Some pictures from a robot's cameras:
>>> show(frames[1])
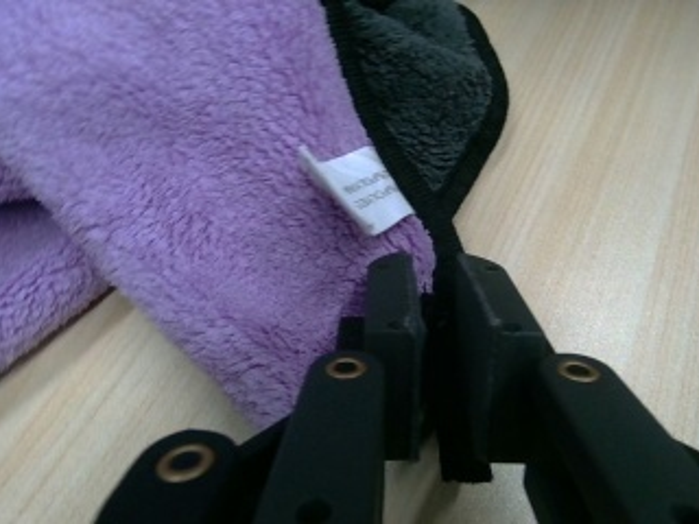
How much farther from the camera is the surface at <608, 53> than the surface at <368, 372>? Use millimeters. 88
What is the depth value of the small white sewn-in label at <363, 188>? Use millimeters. 95
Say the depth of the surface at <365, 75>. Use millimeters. 137
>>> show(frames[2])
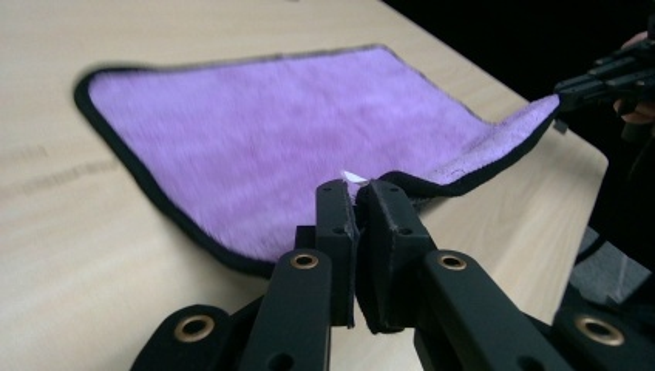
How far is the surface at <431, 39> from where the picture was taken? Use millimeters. 618
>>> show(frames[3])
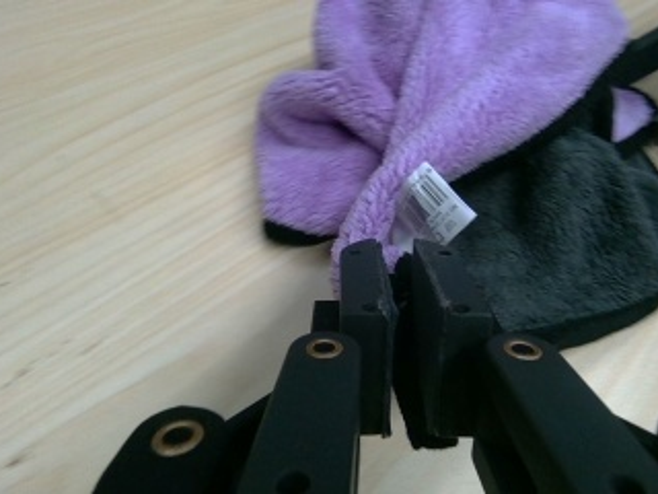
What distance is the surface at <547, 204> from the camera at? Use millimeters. 180
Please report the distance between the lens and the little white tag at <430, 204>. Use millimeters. 154
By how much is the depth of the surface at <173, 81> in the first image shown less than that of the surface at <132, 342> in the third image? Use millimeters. 58
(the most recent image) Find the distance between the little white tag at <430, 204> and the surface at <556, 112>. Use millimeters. 73
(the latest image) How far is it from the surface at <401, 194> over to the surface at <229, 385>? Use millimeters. 87
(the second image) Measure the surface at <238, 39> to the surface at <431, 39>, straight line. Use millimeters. 399
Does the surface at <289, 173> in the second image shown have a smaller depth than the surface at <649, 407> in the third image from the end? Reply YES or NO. NO
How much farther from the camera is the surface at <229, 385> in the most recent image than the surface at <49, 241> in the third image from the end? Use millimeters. 26
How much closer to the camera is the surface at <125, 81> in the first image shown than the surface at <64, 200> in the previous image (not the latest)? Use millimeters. 90
